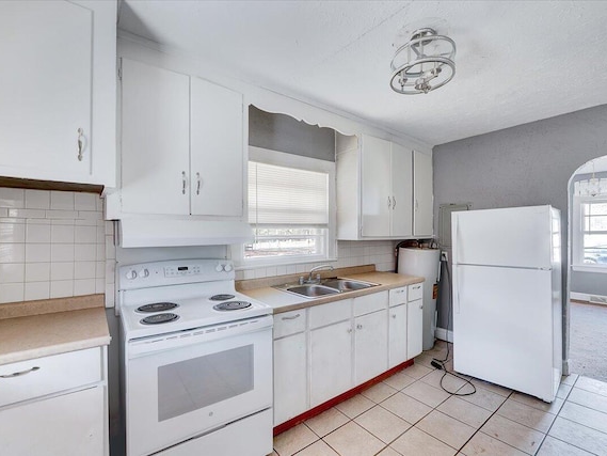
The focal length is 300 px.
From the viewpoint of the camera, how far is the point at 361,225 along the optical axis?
2906 mm

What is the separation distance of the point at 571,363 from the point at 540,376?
107 cm

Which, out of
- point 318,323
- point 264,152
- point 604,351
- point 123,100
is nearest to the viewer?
point 123,100

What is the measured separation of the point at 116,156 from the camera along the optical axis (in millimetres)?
1561

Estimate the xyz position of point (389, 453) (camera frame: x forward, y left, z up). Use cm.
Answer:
(188, -54, -141)

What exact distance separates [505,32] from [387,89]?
0.78 metres

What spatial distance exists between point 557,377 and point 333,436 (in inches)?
78.1

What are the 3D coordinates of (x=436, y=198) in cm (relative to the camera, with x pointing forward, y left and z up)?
(378, -167, 37)

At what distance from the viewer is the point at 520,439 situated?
79.4 inches

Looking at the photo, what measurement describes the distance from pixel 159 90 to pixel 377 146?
81.4 inches

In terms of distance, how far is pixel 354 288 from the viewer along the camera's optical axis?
109 inches

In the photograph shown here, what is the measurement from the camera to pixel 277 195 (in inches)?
106

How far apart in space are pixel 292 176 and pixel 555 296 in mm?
2416

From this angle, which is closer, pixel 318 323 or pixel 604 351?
pixel 318 323

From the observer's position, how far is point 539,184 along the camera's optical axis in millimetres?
3015

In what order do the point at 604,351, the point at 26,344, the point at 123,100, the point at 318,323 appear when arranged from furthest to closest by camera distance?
the point at 604,351
the point at 318,323
the point at 123,100
the point at 26,344

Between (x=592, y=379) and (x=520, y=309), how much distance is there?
1154 millimetres

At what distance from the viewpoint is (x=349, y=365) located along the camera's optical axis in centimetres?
239

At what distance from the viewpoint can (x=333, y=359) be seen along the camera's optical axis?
2.27 meters

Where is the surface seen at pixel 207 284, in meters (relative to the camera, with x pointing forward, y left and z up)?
(2.10, 0.69, -0.40)

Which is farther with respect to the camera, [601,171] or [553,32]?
[601,171]

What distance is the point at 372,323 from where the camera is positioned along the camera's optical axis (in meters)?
2.57

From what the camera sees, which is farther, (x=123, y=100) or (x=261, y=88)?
(x=261, y=88)
